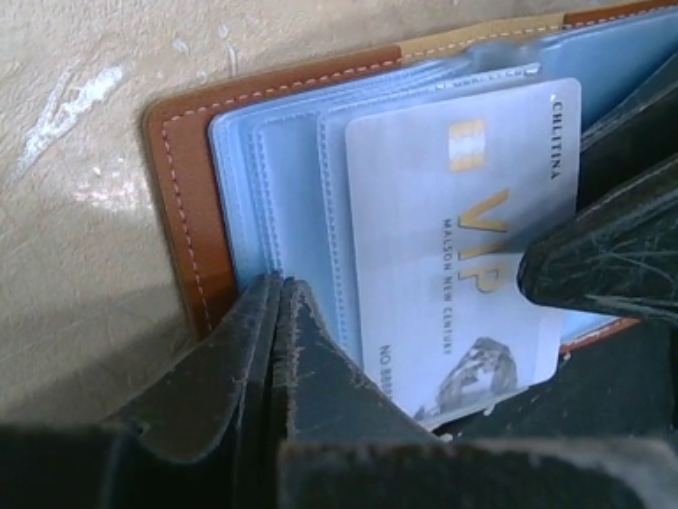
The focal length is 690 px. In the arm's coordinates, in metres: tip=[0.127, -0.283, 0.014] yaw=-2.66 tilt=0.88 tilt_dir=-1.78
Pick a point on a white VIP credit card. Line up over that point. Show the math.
White VIP credit card: pixel (458, 182)
Going straight down, the gripper lands at: (257, 283)
Error right in the picture ≈ 0.035 m
Error up in the picture ≈ 0.024 m
Picture right, in the arm's axes = (cos(yaw), sin(yaw)) = (cos(-2.66), sin(-2.66)) = (-0.886, -0.463)
Picture up, in the arm's axes = (-sin(yaw), cos(yaw)) = (0.463, -0.886)
Move = error right * picture right + error up * picture up = 0.035 * (-0.886, -0.463) + 0.024 * (0.463, -0.886) = (-0.020, -0.037) m
New position = tip + move = (0.127, -0.283) + (-0.020, -0.037) = (0.107, -0.320) m
Length of the move = sqrt((-0.020)^2 + (-0.037)^2) = 0.042 m
Lined up to begin with (within 0.02 m)? 0.042 >= 0.02, so no
